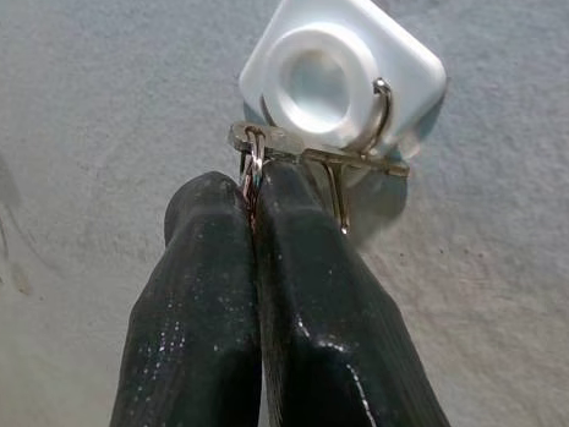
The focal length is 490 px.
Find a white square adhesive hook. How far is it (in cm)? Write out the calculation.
Pixel: (334, 71)
Opposite edges: (271, 22), (407, 134)
Size in pixels = √((407 − 271)² + (134 − 22)²) = 176 px
True size ≈ 4.2 cm
Depth = focal length × true size ÷ size in pixels = 490 × 4.2 ÷ 176 = 11.7 cm
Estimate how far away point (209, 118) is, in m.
0.155
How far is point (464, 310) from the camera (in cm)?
12.1
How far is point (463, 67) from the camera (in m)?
0.101
